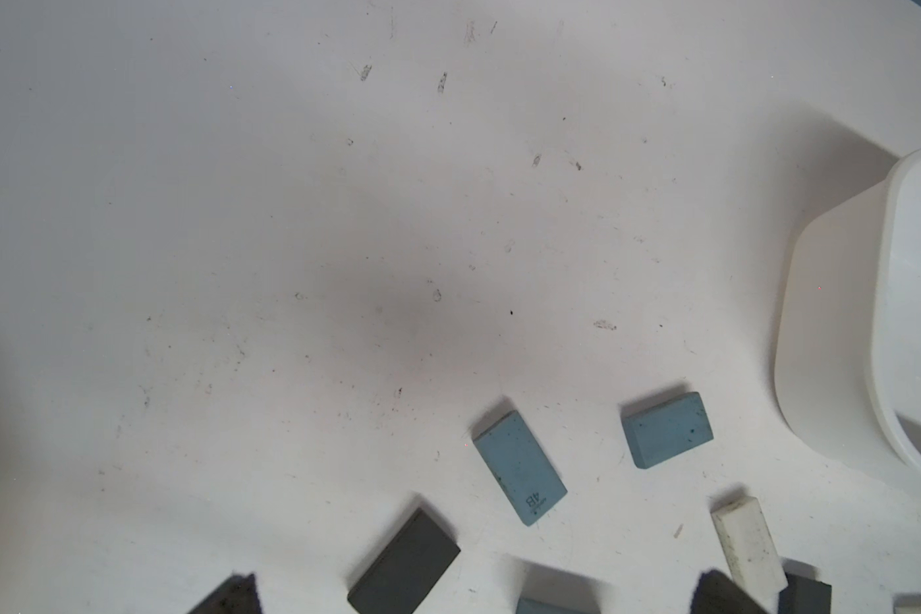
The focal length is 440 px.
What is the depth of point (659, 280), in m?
0.251
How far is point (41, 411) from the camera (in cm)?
17.4
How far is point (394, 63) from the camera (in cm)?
23.3
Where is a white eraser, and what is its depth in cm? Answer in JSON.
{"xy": [747, 545], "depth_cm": 22.8}
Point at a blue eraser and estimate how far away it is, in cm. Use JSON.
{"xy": [514, 458], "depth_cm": 20.7}
